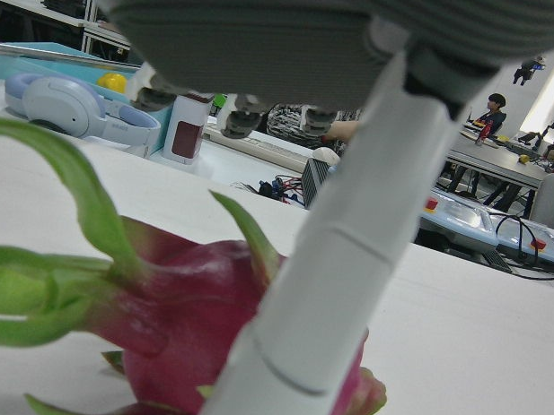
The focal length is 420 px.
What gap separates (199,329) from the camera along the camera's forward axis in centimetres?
14.5

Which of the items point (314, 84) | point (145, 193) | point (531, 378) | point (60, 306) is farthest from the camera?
point (145, 193)

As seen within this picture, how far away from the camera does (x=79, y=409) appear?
21.0cm

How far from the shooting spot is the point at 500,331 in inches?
16.72

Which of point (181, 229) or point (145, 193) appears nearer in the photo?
point (181, 229)

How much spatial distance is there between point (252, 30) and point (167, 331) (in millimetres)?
107

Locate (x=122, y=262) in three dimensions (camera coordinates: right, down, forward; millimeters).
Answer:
(-53, 19, 144)

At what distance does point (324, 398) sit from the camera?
0.228 feet

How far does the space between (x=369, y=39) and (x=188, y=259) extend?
102mm

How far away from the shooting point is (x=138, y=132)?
22.55 inches

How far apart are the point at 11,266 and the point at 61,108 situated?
0.436m

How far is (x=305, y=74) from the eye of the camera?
0.302 feet

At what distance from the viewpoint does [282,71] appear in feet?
0.301

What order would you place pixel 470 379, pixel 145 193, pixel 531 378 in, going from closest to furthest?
pixel 470 379
pixel 531 378
pixel 145 193

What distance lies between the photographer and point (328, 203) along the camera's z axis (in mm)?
73

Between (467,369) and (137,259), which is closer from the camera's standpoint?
(137,259)

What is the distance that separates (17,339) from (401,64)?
15.1cm

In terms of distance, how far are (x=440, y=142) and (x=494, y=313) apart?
0.457 meters

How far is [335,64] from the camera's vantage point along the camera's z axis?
89mm

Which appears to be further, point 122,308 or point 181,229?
point 181,229

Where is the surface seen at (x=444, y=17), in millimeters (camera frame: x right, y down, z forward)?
(25, -29, 62)

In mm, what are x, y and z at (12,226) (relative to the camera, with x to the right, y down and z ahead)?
(-207, 15, 326)
